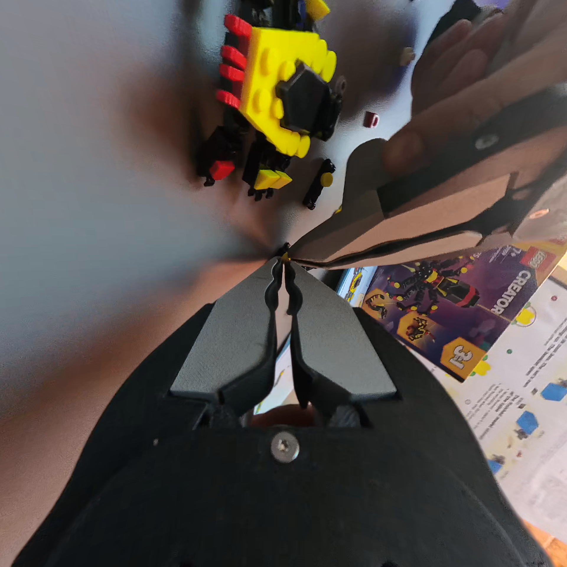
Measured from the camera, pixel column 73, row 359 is 0.099 metres away.
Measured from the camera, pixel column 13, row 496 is 0.112 metres away.
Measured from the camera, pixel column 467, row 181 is 0.083 metres away.
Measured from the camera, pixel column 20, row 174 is 0.063 metres away.
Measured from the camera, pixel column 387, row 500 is 0.043 metres away.
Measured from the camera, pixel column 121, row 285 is 0.097 metres away.
